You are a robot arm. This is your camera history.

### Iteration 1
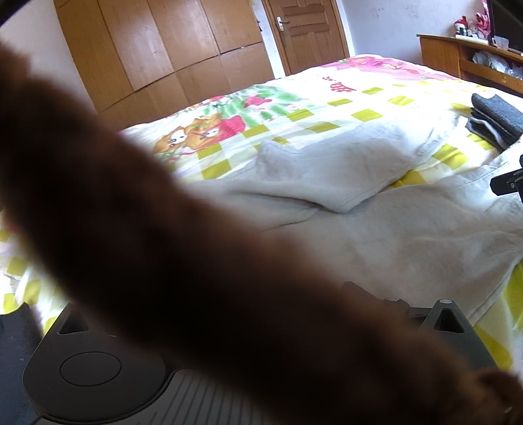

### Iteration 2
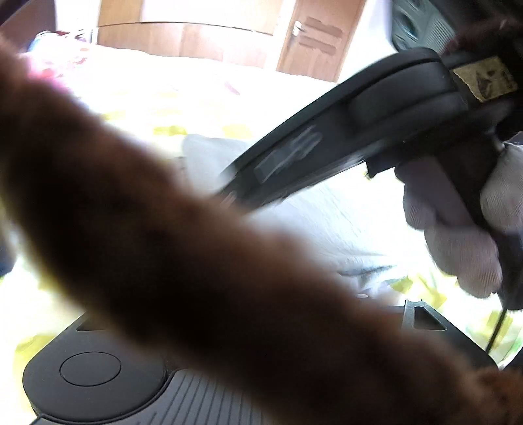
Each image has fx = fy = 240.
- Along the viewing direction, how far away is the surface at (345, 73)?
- ~2.770 metres
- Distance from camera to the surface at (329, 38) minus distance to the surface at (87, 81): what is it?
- ~1.868 metres
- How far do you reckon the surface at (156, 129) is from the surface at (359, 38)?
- ~3.460 metres
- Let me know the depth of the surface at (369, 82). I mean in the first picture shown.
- ~0.602 metres
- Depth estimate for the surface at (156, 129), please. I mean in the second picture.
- ~0.336 metres
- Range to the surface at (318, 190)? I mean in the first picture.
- ~0.258 metres
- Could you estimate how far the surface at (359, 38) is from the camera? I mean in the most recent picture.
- ~2.383 metres
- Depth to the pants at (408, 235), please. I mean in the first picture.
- ~0.218 metres
